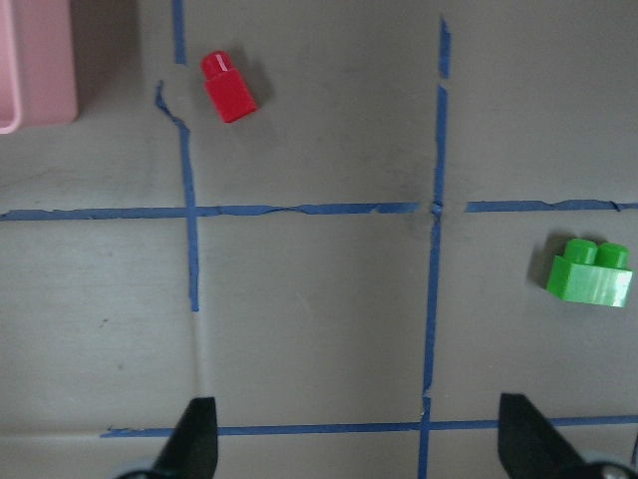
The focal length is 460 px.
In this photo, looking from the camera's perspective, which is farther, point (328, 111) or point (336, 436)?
point (336, 436)

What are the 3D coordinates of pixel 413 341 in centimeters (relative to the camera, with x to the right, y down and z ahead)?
(9.6, 10.4, 48.0)

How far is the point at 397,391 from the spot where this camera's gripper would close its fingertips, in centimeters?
35.6

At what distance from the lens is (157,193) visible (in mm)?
439

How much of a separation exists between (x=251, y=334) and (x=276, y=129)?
0.207m

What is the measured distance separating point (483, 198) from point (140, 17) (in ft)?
1.161

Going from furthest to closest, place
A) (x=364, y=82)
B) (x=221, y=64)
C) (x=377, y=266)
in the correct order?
(x=377, y=266), (x=364, y=82), (x=221, y=64)

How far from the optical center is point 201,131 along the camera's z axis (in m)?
0.427

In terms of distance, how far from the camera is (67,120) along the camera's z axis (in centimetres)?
40.2

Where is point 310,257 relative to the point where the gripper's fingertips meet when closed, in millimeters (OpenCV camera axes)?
(-22, -41, 297)

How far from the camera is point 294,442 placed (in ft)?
1.659

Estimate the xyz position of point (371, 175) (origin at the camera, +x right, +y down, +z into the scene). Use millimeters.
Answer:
(48, -63, 439)

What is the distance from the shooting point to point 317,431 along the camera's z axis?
50.2 cm

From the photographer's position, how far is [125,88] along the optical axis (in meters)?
0.417

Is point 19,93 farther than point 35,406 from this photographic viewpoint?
No

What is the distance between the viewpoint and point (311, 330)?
475mm

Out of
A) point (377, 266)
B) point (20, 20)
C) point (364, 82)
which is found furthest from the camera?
point (377, 266)

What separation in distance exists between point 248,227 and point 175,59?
164 mm

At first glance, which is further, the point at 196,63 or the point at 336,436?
the point at 336,436

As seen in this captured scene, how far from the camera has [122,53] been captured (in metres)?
0.410

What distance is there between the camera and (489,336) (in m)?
0.481

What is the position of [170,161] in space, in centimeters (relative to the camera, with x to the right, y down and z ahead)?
(-14.0, -7.5, 43.2)

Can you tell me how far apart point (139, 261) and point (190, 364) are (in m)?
0.119

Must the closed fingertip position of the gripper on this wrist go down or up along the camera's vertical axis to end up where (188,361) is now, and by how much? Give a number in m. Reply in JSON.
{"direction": "down", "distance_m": 0.067}

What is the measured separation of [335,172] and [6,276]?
339 millimetres

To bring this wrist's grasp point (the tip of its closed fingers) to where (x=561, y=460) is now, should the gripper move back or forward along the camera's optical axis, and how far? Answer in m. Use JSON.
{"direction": "back", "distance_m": 0.051}

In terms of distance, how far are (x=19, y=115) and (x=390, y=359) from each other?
390 millimetres
